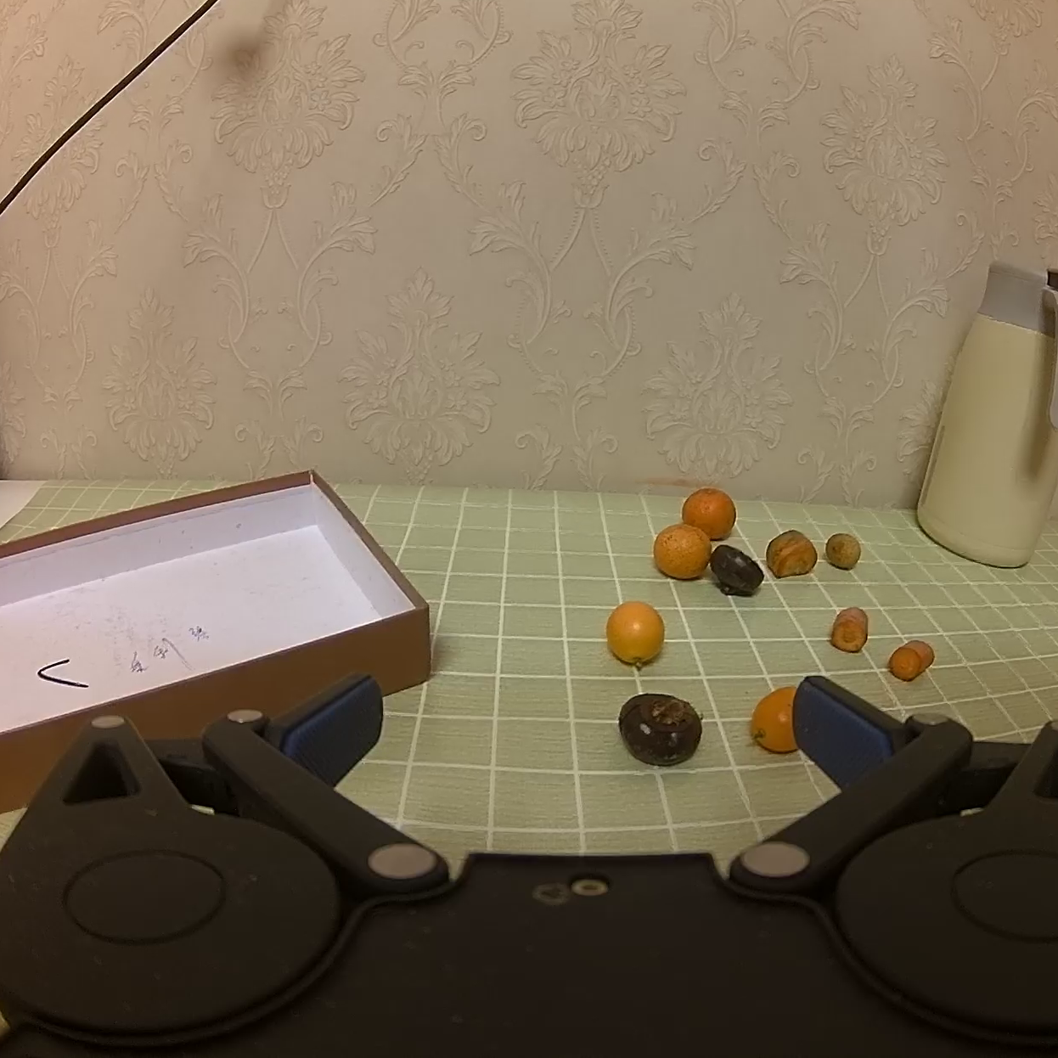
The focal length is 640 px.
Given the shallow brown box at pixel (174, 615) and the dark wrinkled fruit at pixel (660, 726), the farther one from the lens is the shallow brown box.
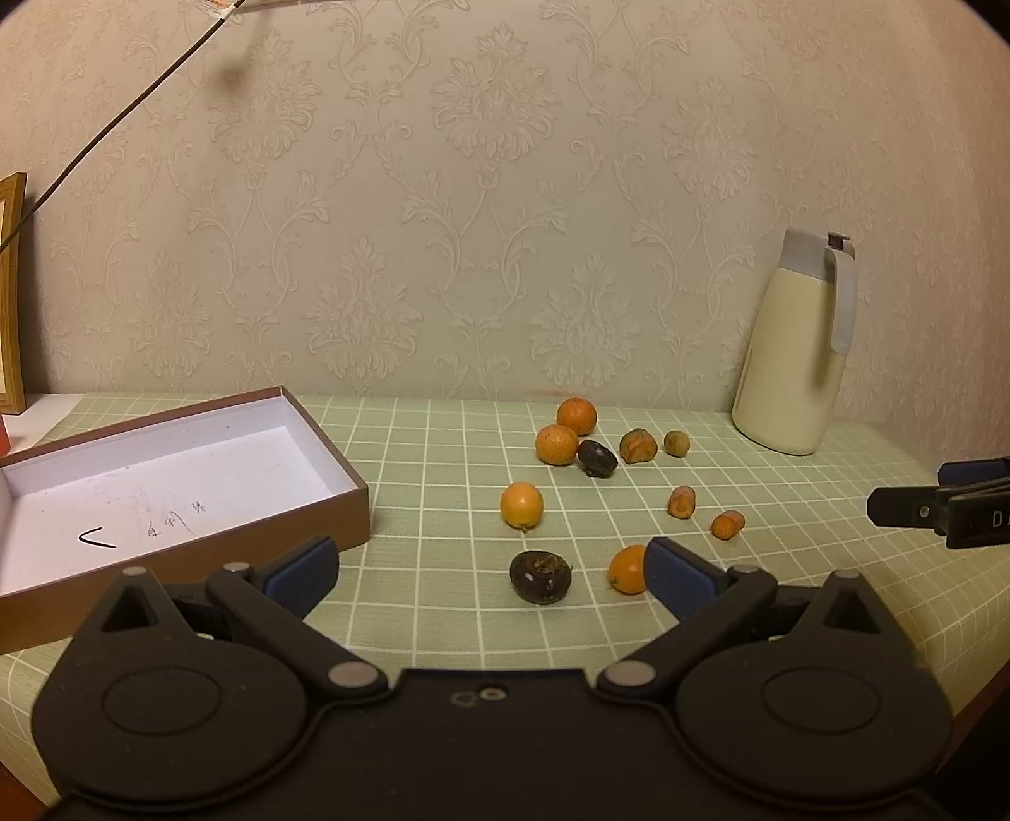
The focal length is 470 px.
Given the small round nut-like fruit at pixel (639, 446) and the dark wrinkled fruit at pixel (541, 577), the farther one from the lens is the small round nut-like fruit.
